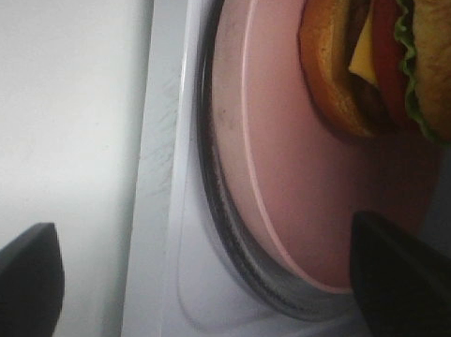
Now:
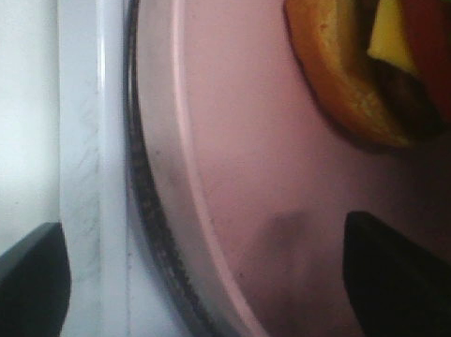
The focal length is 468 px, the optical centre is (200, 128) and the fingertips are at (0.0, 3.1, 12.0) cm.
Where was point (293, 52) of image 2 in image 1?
[301, 64]
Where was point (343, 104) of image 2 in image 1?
[330, 102]
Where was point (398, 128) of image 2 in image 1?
[363, 123]
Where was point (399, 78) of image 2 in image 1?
[366, 87]
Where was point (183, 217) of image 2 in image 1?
[234, 151]
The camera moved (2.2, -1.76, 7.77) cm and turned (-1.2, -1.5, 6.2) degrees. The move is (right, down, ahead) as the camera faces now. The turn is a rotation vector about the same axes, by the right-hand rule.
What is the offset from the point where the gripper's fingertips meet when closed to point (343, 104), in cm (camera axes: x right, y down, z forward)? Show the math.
Match in image 1: (330, 102)
Lens distortion: small
Without the rotation = (330, 102) rotated by (1.2, 1.5, -6.2) degrees = (339, 77)
Parallax in y = 77 - 104 = -27 px
Pixels from centre = 77 - 128 = -51 px
Depth = (focal length * move down - pixels from centre * move ahead) / parallax = (468 * (-1.76) - (-51) * 7.77) / (-27) = (-823.68 - (-396.27)) / (-27) = -427.41 / (-27) = 15.8 cm
Right of the camera = (x - centre x) * depth / focal length = (343 - 200) * 15.8 / 468 = 4.8 cm
Down from the camera = (y - centre y) * depth / focal length = (104 - 128) * 15.8 / 468 = -0.8 cm
Offset = (right, down, depth) - fingertips = (4.8, -0.8, 15.8) - (0.0, 3.1, 12.0) = (4.8, -3.9, 3.8) cm
Between the fingers? no
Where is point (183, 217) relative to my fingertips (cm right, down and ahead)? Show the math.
Match in image 1: (234, 151)
Lens distortion: small
Without the rotation = (234, 151) rotated by (1.2, 1.5, -6.2) degrees = (248, 137)
Parallax in y = 137 - 217 = -80 px
Pixels from centre = 137 - 128 = 9 px
Depth = (focal length * move down - pixels from centre * move ahead) / parallax = (468 * (-1.76) - 9 * 7.77) / (-80) = (-823.68 - 69.93) / (-80) = -893.61 / (-80) = 11.2 cm
Right of the camera = (x - centre x) * depth / focal length = (183 - 200) * 11.2 / 468 = -0.4 cm
Down from the camera = (y - centre y) * depth / focal length = (217 - 128) * 11.2 / 468 = 2.1 cm
Offset = (right, down, depth) - fingertips = (-0.4, 2.1, 11.2) - (0.0, 3.1, 12.0) = (-0.4, -1.0, -0.8) cm
Between the fingers? maybe
